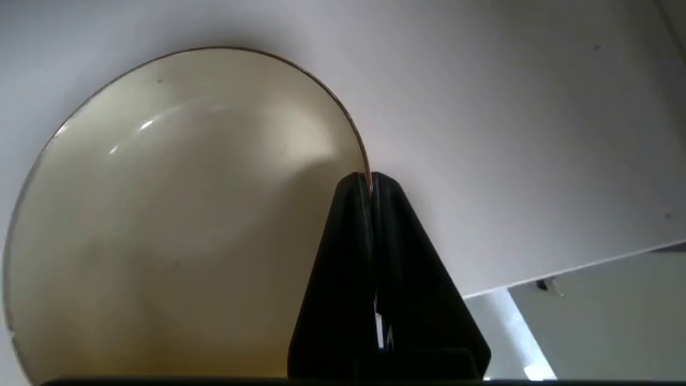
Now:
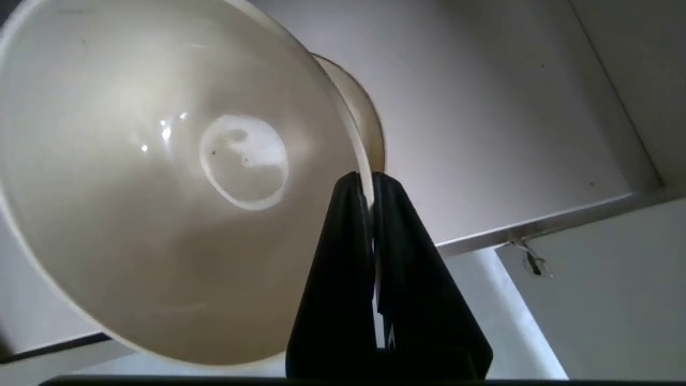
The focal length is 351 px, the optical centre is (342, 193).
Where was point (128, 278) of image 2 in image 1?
out of view
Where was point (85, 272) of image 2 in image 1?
out of view
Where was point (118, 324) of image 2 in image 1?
out of view
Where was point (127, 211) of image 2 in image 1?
out of view
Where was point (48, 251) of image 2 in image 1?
out of view
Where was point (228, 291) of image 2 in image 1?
out of view
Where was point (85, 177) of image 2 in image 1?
out of view
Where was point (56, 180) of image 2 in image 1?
out of view
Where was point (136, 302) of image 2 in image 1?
out of view
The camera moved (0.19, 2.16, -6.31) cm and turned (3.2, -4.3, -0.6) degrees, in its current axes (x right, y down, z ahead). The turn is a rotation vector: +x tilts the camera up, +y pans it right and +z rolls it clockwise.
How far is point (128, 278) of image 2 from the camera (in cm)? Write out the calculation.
In image 1: out of view, so can't triangulate
Depth by eye ≈ 17.7 cm
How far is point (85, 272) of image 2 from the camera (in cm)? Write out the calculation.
In image 1: out of view, so can't triangulate
Depth by eye ≈ 16.8 cm
